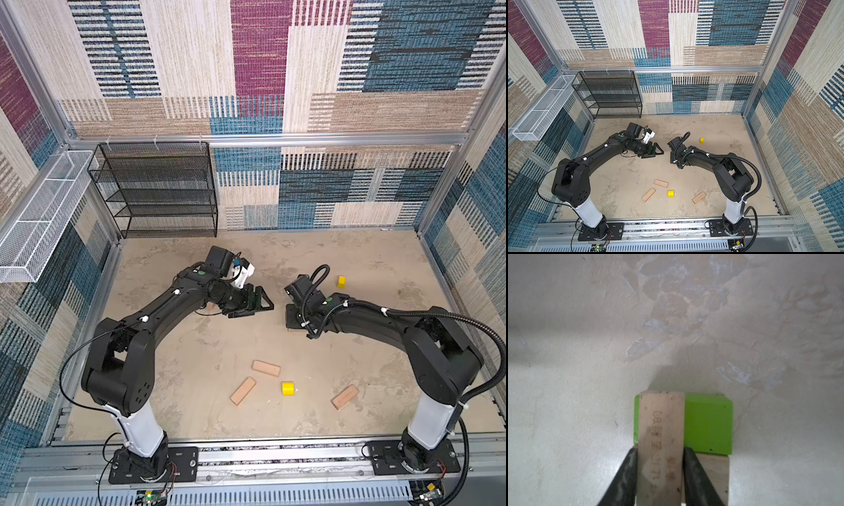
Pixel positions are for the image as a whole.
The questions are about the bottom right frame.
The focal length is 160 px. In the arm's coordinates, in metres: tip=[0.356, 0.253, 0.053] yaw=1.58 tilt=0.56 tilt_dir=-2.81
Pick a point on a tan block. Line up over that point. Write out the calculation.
Tan block: pixel (714, 472)
Going straight down, the gripper lands at: (659, 459)
Offset right in the picture ≈ 0.031 m
Offset up in the picture ≈ -0.007 m
Picture right, in the arm's axes = (cos(yaw), sin(yaw)) = (cos(1.58), sin(1.58)) = (-0.009, 1.000)
Picture up, in the arm's axes = (-sin(yaw), cos(yaw)) = (-1.000, -0.009)
Move = offset right · picture right + offset up · picture up = 0.031 · (-0.009, 1.000) + (-0.007) · (-1.000, -0.009) = (0.007, 0.031) m
Goal = tip + move = (0.356, 0.253) + (0.007, 0.031) = (0.363, 0.284) m
Length of the move = √(0.007² + 0.031²) = 0.032 m
Lined up before moving (within 0.02 m)? 0.032 ≥ 0.02, so no
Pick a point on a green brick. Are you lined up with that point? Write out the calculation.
Green brick: pixel (708, 425)
Going straight down, the gripper lands at: (659, 459)
Offset right in the picture ≈ 0.028 m
Offset up in the picture ≈ 0.018 m
Picture right, in the arm's axes = (cos(yaw), sin(yaw)) = (cos(1.58), sin(1.58)) = (-0.009, 1.000)
Picture up, in the arm's axes = (-sin(yaw), cos(yaw)) = (-1.000, -0.009)
Move = offset right · picture right + offset up · picture up = 0.028 · (-0.009, 1.000) + 0.018 · (-1.000, -0.009) = (-0.018, 0.028) m
Goal = tip + move = (0.356, 0.253) + (-0.018, 0.028) = (0.338, 0.281) m
Length of the move = √((-0.018)² + 0.028²) = 0.033 m
Lined up (within 0.02 m)? 0.033 ≥ 0.02, so no
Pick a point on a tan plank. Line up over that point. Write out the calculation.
Tan plank: pixel (662, 425)
Going straight down, the gripper lands at: (659, 459)
Offset right in the picture ≈ 0.003 m
Offset up in the picture ≈ 0.021 m
Picture right, in the arm's axes = (cos(yaw), sin(yaw)) = (cos(1.58), sin(1.58)) = (-0.009, 1.000)
Picture up, in the arm's axes = (-sin(yaw), cos(yaw)) = (-1.000, -0.009)
Move = offset right · picture right + offset up · picture up = 0.003 · (-0.009, 1.000) + 0.021 · (-1.000, -0.009) = (-0.021, 0.003) m
Goal = tip + move = (0.356, 0.253) + (-0.021, 0.003) = (0.335, 0.256) m
Length of the move = √((-0.021)² + 0.003²) = 0.021 m
Lined up before moving (within 0.02 m)? 0.021 ≥ 0.02, so no
